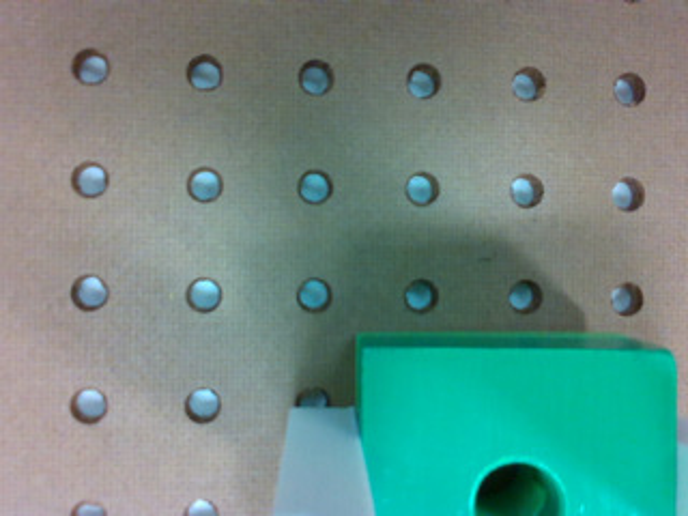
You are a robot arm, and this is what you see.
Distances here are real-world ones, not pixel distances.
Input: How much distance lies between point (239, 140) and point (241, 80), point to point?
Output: 1.3 cm.
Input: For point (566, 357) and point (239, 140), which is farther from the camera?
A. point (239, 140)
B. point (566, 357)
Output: A
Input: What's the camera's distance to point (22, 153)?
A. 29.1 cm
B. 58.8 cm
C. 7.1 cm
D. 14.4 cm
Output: D
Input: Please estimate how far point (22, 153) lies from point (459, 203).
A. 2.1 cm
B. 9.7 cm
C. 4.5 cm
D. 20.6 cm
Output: B
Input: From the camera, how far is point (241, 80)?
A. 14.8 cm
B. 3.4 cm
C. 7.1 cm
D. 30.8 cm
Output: A
